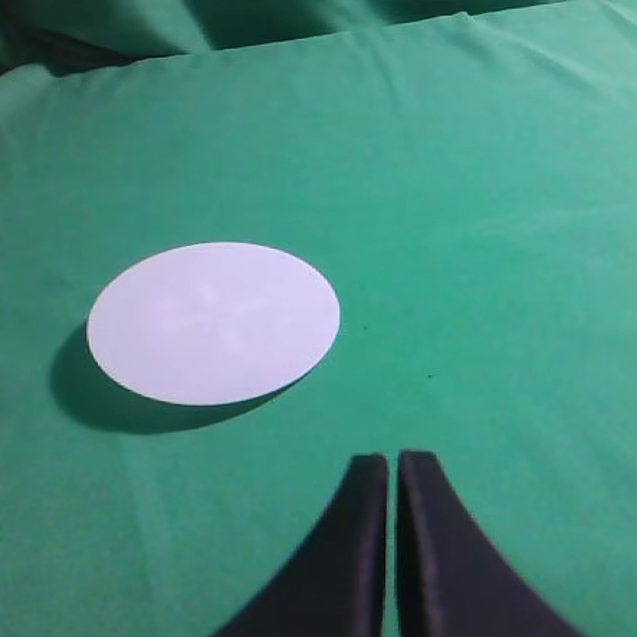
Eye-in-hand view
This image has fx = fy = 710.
Which lateral direction should the round white plate at (214, 322) be displaced in so that it is horizontally centred in the frame, the camera remaining stationary?
Answer:
right
Does a forward move of 30 cm take the gripper's fingertips past the round white plate at (214, 322)? Yes or no?
Answer:
yes
